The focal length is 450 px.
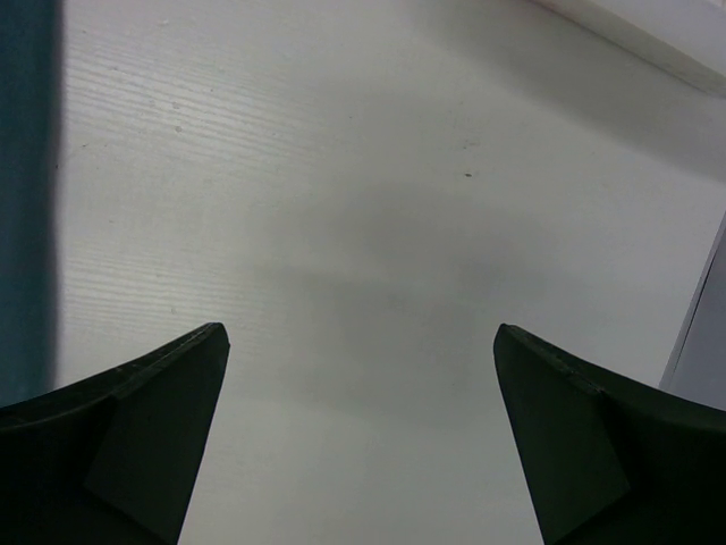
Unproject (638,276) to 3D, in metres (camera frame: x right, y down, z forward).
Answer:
(0.177, 0.004, 0.280)

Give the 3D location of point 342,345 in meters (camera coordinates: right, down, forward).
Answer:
(-0.010, 0.044, 0.264)

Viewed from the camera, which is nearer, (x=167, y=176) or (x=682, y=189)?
(x=167, y=176)

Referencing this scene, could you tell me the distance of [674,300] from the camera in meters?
0.287

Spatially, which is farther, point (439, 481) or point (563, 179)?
point (439, 481)

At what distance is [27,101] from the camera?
8.36 inches

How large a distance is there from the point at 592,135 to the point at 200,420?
0.832ft

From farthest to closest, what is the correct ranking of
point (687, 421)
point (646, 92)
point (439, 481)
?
point (439, 481) > point (646, 92) > point (687, 421)

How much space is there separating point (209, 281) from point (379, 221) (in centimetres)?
9.9

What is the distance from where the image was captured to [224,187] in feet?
0.775

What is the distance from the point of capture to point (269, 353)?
0.848ft

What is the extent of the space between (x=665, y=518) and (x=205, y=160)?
22.9 cm

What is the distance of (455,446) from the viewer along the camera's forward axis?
0.946 feet

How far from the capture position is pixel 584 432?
0.088 meters

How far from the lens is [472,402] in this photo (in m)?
0.283

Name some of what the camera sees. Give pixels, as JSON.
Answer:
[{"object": "strip", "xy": [664, 32]}]

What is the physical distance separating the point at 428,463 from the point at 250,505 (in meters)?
0.116

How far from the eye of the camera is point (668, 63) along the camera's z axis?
0.821 feet
